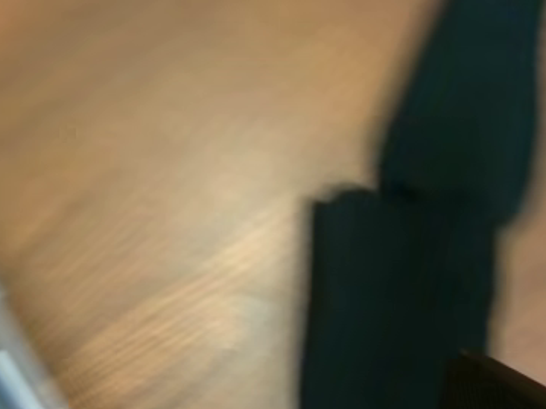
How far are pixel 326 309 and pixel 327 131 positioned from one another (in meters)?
0.150

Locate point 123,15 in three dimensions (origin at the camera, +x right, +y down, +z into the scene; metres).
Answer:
(-0.142, -0.180, 0.453)

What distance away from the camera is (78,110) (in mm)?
447

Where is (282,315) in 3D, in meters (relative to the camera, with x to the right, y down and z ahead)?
(0.006, 0.093, 0.422)

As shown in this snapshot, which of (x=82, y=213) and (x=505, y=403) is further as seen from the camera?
(x=82, y=213)

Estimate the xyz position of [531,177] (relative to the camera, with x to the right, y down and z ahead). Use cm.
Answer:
(20.3, -2.2, 41.9)

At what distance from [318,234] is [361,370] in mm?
113

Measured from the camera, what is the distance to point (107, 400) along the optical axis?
0.422 metres

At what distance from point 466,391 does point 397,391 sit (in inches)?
13.34

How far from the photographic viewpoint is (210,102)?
0.441 meters

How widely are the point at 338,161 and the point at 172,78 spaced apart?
0.168 metres

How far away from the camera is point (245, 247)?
428mm

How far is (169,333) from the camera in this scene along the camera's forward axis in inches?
16.70

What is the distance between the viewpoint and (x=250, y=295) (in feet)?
1.391

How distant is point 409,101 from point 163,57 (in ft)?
0.728

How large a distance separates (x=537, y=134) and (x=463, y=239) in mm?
104

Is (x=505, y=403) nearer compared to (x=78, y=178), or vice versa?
(x=505, y=403)

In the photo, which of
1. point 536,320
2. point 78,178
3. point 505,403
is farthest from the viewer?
point 78,178

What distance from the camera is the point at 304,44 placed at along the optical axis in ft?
1.448

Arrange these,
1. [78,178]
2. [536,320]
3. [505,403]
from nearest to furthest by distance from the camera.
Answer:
[505,403] < [536,320] < [78,178]

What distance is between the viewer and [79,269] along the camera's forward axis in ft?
1.421

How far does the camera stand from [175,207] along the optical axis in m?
0.434

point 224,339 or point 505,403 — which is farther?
point 224,339
